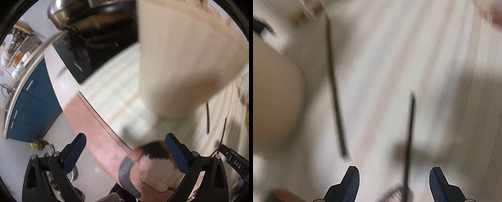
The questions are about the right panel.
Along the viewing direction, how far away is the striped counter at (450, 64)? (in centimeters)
Roughly 16.9 centimetres.
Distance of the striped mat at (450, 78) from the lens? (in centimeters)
Roughly 16.4 centimetres.
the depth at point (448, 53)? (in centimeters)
Roughly 17.4 centimetres.
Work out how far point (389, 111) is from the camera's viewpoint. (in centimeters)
Roughly 16.9 centimetres.
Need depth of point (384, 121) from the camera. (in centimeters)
Roughly 16.6 centimetres.
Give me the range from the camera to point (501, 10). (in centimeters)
Roughly 16.6 centimetres.
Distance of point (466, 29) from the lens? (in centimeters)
Roughly 17.9 centimetres.
